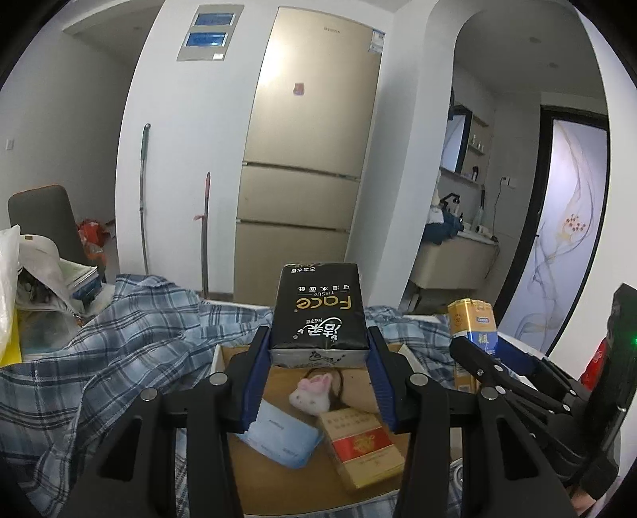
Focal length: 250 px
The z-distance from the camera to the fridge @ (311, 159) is 37.6 in.
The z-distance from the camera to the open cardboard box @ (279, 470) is 6.2 in.
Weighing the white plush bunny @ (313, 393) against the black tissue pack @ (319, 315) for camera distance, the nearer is the black tissue pack.
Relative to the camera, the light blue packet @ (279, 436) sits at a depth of 6.8 in.
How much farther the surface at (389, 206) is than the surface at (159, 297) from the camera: 37.7 in.
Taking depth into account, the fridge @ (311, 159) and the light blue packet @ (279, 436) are 38.8 in apart.
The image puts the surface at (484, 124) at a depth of 59.0 in.
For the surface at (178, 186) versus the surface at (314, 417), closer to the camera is the surface at (314, 417).
